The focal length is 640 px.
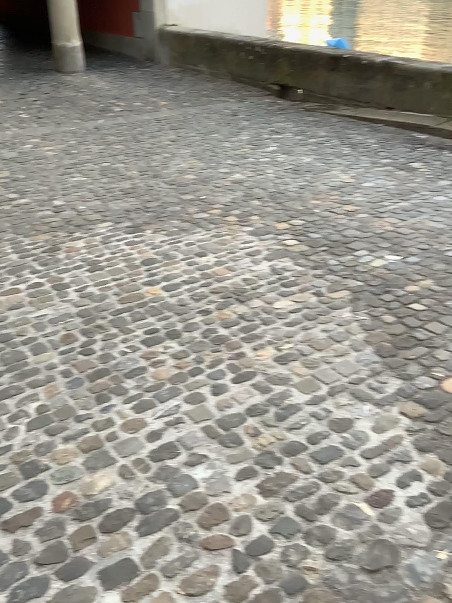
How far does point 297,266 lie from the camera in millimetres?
3589

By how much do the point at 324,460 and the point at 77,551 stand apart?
2.76ft

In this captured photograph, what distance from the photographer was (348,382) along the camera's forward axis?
2.60 meters

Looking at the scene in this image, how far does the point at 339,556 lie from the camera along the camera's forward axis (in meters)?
1.81

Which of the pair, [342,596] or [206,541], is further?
[206,541]

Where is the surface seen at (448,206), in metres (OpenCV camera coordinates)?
(1.56, -0.66, 4.51)

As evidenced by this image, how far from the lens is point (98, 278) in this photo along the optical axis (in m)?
3.43

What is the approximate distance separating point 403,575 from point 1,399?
155 centimetres

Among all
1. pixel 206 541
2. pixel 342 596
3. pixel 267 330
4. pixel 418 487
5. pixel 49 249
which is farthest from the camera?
pixel 49 249

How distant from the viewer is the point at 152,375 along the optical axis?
2624 mm

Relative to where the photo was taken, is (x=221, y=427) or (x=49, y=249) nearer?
(x=221, y=427)

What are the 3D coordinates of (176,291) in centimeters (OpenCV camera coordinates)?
(-25, -5, 331)

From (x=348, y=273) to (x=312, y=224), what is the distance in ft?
2.50

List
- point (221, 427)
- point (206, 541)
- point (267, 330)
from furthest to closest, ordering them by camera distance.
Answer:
1. point (267, 330)
2. point (221, 427)
3. point (206, 541)

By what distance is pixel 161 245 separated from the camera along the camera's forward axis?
151 inches

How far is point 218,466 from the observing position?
2145 mm

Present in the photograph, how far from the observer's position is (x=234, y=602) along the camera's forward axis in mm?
1687

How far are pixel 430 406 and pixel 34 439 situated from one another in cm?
146

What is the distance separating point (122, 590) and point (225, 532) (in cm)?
33

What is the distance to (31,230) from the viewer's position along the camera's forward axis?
13.3 ft

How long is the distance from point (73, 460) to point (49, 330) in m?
0.91

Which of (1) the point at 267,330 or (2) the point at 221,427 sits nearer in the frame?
(2) the point at 221,427

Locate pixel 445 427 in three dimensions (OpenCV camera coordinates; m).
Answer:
(0.79, 0.45, 2.33)
